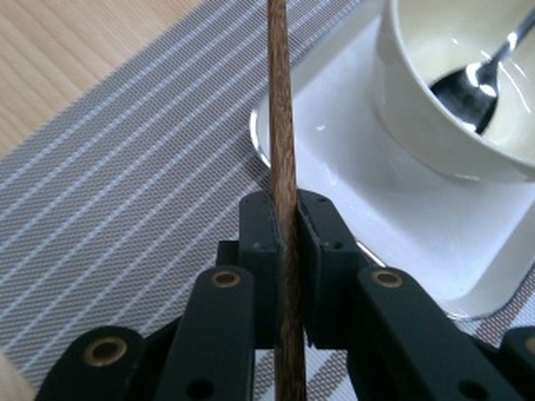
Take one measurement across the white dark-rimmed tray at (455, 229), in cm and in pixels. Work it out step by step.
Real size ≈ 15.5 cm
Opposite edges: (301, 62), (533, 261)
Size in pixels = √((533 - 301)² + (261 - 62)²) = 306 px
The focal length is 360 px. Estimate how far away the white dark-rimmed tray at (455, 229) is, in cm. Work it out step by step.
Distance from the camera = focal length × real size / size in pixels = 360 × 15.5 / 306 = 18.2 cm
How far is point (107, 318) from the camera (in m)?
0.169
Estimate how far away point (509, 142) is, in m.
0.191
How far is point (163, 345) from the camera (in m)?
0.067
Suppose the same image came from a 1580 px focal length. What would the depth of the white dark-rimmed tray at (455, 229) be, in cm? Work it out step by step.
Distance from the camera = focal length × real size / size in pixels = 1580 × 15.5 / 306 = 80.0 cm
